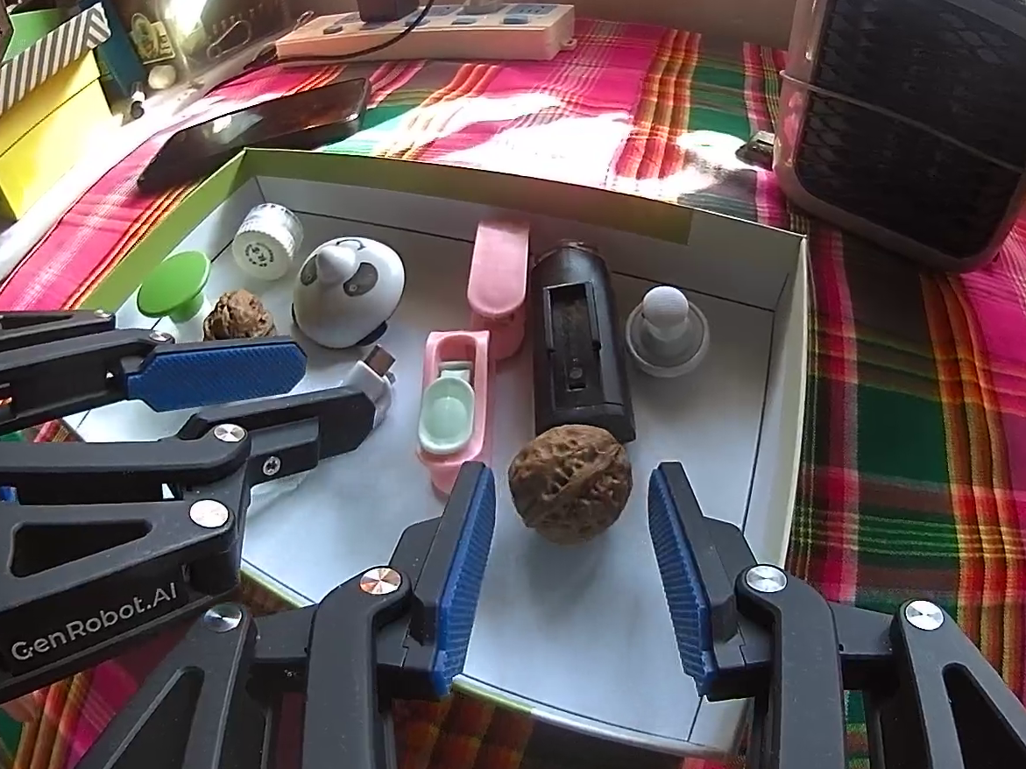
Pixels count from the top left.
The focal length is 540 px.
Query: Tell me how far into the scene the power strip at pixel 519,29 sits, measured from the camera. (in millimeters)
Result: 331 millimeters.
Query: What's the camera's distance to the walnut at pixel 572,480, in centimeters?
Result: 12.0 centimeters.
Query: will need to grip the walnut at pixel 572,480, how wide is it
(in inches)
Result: 1.1 inches.
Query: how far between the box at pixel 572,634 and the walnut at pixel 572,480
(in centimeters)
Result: 4.0 centimeters.
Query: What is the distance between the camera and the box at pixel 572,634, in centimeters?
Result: 11.8 centimeters.
